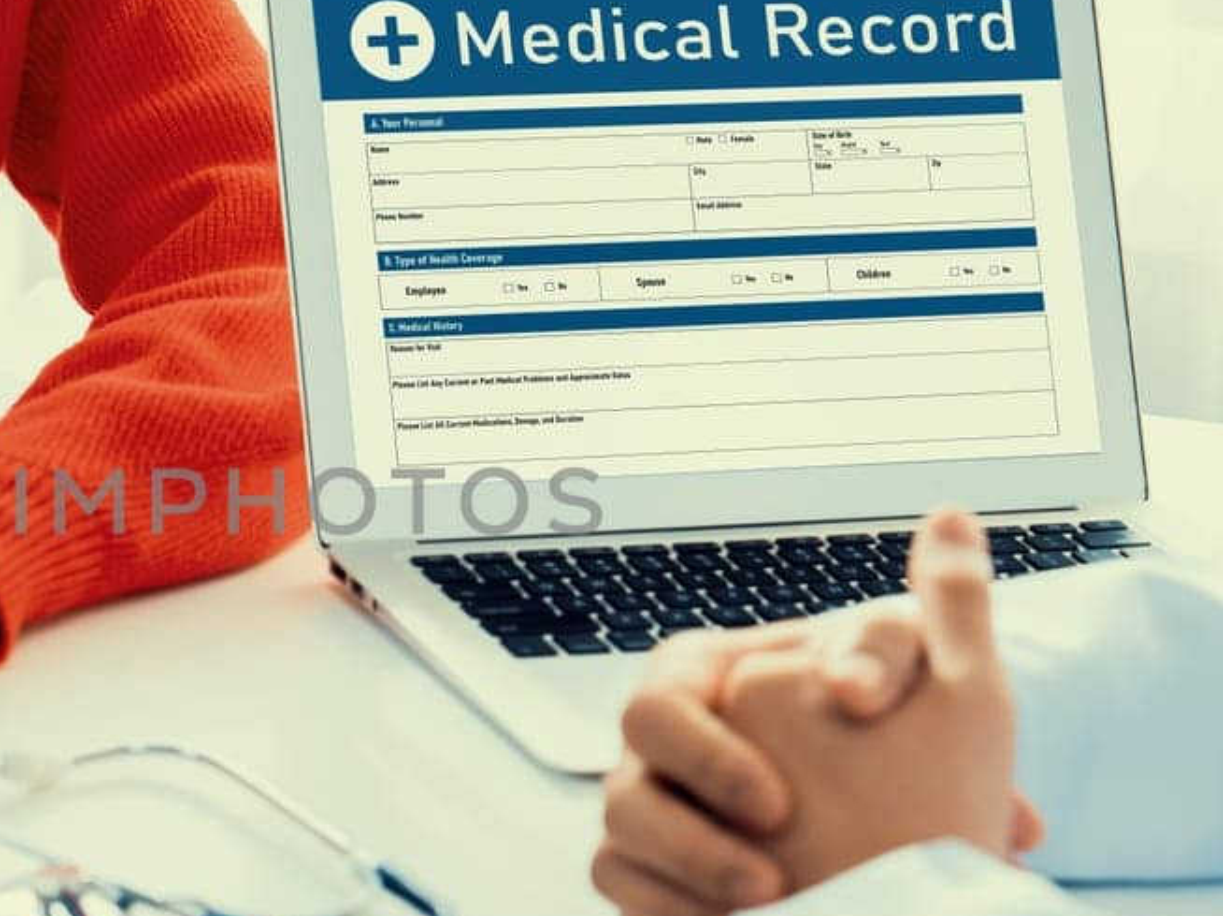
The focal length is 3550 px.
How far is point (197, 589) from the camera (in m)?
1.327
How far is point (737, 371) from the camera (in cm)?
134.7
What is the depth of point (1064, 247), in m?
1.377
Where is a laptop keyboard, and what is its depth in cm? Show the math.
Pixel: (719, 580)
Endpoints: (449, 599), (1151, 544)
Apparent size = √((1151 - 449)² + (599 - 544)²) = 704 px
Actual size ≈ 25.5 cm
Distance = focal length · actual size / apparent size = 3550 · 25.5 / 704 = 128.6 cm
